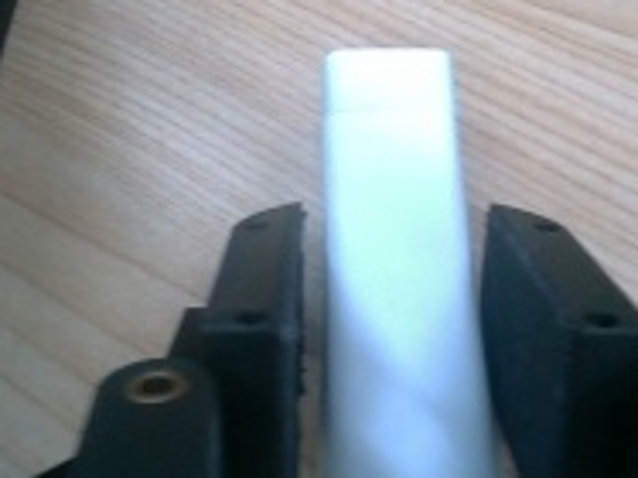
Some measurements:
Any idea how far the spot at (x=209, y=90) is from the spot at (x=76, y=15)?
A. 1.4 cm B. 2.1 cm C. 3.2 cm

C

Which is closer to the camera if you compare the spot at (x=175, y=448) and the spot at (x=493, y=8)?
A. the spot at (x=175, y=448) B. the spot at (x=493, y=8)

A

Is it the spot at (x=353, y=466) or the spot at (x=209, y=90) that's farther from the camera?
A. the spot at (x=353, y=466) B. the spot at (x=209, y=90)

B

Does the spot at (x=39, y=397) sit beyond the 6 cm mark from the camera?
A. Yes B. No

A

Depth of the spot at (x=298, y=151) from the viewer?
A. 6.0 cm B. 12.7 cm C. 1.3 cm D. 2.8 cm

B

